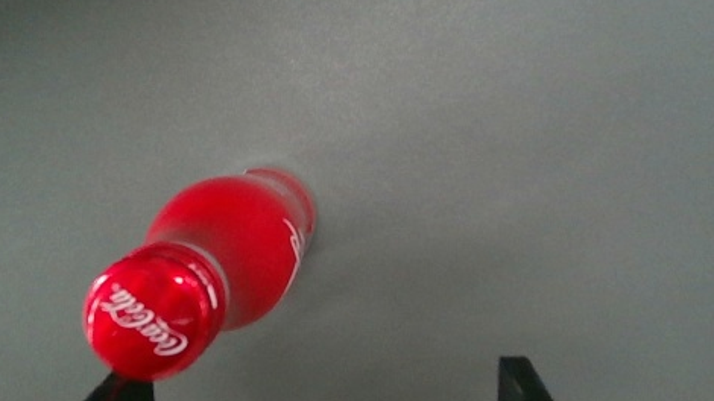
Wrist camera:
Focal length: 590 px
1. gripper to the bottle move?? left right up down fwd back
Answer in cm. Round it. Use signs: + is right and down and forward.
-2, -3, -1
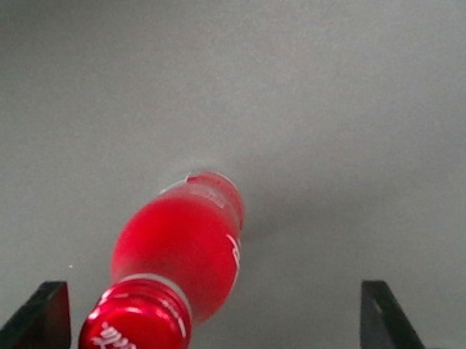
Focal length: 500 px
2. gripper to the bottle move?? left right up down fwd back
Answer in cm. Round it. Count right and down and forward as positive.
-1, -1, 1
